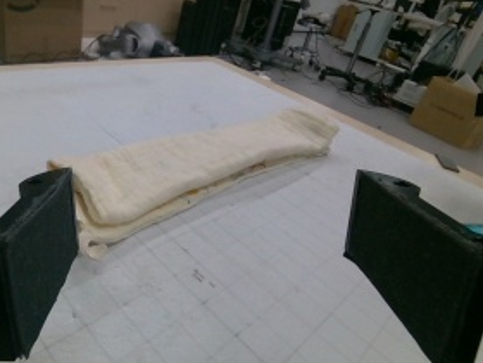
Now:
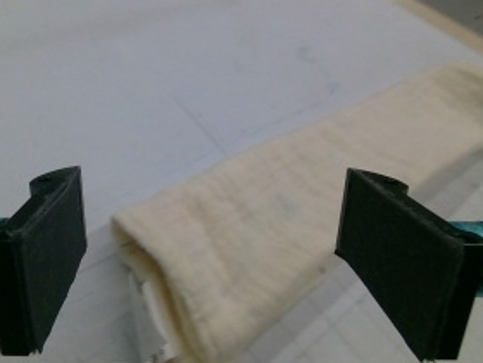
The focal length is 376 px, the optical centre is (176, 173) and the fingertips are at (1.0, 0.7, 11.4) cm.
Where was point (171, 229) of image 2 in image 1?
[86, 169]
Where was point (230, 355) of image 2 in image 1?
[118, 222]
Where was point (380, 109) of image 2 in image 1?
[238, 129]
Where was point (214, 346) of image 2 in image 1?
[108, 217]
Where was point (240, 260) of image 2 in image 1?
[130, 187]
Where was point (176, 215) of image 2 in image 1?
[91, 165]
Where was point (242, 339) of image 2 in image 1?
[127, 218]
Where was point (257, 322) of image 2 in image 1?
[138, 209]
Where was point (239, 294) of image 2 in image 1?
[128, 202]
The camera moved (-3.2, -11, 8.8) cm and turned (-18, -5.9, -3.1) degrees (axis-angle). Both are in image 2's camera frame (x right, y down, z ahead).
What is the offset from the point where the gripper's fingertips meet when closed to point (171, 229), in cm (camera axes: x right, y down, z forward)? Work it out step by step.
In image 1: (86, 169)
Lens distortion: small
With the camera's turn undone = (86, 169) rotated by (18, 5.9, 3.1) degrees = (126, 44)
Disparity in y = 44 - 229 = -185 px
Pixels from centre = 44 - 173 = -129 px
Depth = (focal length * move down - pixels from centre * move ahead) / disparity = (376 * (-11) - (-129) * 8.8) / (-185) = (-4136 - (-1135.2)) / (-185) = -3000.8 / (-185) = 16.2 cm
Right of the camera = (x - centre x) * depth / focal length = (171 - 176) * 16.2 / 376 = -0.2 cm
Down from the camera = (y - centre y) * depth / focal length = (229 - 173) * 16.2 / 376 = 2.4 cm
Offset = (right, down, depth) - fingertips = (-0.2, 2.4, 16.2) - (1.0, 0.7, 11.4) = (-1.2, 1.7, 4.8) cm
If I closed now, would that point be between the fingertips? no
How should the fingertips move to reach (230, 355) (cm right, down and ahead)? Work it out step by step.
In image 1: (118, 222)
Lens distortion: small
With the camera's turn undone = (118, 222) rotated by (18, 5.9, 3.1) degrees = (158, 101)
Disparity in y = 101 - 355 = -254 px
Pixels from centre = 101 - 173 = -72 px
Depth = (focal length * move down - pixels from centre * move ahead) / disparity = (376 * (-11) - (-72) * 8.8) / (-254) = (-4136 - (-633.6)) / (-254) = -3502.4 / (-254) = 13.8 cm
Right of the camera = (x - centre x) * depth / focal length = (230 - 176) * 13.8 / 376 = 2.0 cm
Down from the camera = (y - centre y) * depth / focal length = (355 - 173) * 13.8 / 376 = 6.7 cm
Offset = (right, down, depth) - fingertips = (2.0, 6.7, 13.8) - (1.0, 0.7, 11.4) = (1.0, 6.0, 2.4) cm
If I closed now, would that point be between the fingertips? no
